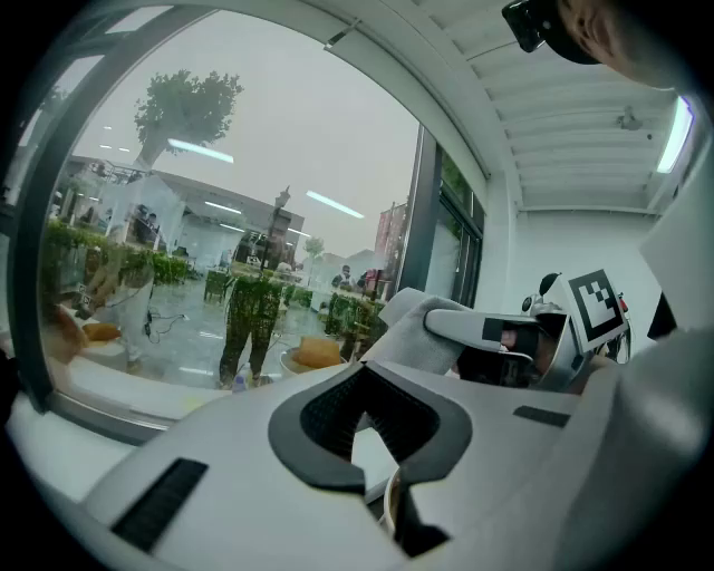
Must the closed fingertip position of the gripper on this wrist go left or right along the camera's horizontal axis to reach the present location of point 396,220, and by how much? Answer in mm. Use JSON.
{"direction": "right", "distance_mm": 203}

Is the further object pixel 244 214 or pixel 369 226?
pixel 369 226

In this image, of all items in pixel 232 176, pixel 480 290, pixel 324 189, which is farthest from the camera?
pixel 480 290

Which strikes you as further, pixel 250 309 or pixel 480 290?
pixel 480 290

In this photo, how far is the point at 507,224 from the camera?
1218 millimetres

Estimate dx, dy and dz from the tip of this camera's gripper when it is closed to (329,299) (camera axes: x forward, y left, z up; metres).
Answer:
(0.692, 0.151, -0.031)

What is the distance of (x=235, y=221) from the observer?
55.1 cm

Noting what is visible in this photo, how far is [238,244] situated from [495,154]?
2.104 meters

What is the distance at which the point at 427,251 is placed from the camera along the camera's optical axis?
83.6cm

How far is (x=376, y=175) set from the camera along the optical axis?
0.859 m

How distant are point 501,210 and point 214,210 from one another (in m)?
2.096

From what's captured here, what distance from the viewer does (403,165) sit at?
0.954m

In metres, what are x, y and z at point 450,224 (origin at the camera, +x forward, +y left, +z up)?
(1.108, -0.662, 0.419)

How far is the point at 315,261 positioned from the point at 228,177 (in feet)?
1.681

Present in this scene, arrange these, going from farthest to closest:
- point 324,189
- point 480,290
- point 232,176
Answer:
point 480,290
point 324,189
point 232,176

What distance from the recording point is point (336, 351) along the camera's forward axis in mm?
822

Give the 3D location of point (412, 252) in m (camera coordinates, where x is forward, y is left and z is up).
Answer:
(0.857, -0.278, 0.155)

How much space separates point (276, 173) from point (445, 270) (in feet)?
3.971

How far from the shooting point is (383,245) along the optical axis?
923mm

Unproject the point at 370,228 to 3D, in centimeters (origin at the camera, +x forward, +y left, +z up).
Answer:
(87.3, -6.2, 28.9)

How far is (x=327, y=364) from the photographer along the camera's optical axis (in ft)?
2.619

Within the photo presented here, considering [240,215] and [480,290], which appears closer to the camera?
[240,215]

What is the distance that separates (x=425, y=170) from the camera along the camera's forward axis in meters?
0.872

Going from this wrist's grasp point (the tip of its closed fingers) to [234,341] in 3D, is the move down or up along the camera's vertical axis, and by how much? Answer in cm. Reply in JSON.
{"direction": "down", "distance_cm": 19.6}

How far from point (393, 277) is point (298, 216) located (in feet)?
1.829

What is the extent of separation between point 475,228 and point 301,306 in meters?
1.474

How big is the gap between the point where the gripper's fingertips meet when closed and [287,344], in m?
0.722
